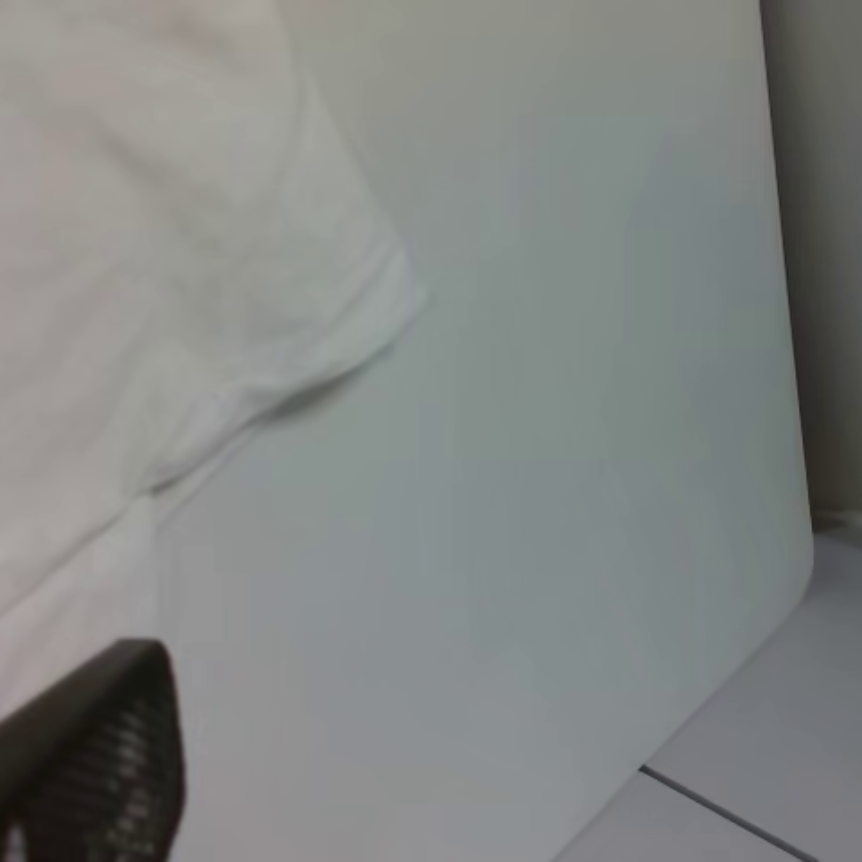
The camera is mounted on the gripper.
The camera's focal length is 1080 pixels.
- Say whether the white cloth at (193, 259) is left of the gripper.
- Yes.
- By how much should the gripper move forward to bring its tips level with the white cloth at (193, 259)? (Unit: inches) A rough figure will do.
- 8 inches.
